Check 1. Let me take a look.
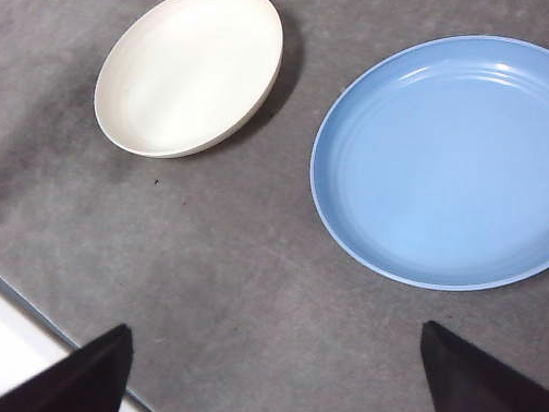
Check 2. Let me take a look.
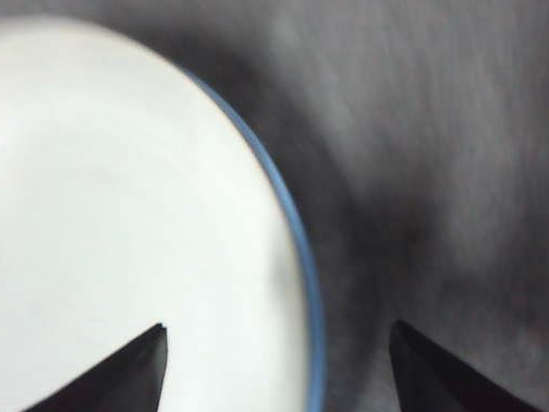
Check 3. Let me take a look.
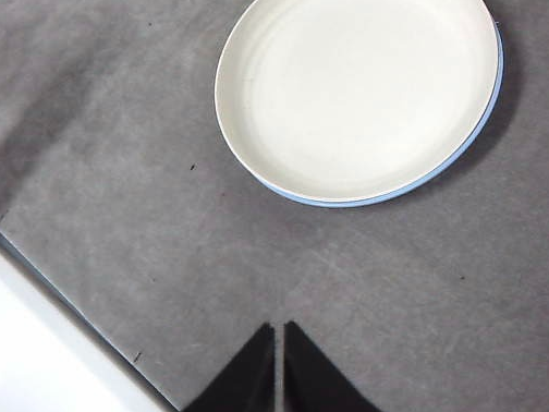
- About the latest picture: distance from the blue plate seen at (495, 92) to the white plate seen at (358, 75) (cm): 10.5
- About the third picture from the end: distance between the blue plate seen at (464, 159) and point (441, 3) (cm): 16.0
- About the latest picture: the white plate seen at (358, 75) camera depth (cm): 38.2
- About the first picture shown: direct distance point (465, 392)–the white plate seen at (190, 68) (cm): 46.0
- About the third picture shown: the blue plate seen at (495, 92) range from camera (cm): 31.2
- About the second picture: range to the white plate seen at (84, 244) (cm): 19.1
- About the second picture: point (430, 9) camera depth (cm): 15.8
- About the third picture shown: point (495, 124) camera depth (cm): 33.3
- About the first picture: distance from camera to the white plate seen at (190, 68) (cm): 50.4
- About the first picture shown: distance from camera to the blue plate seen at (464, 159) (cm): 35.5
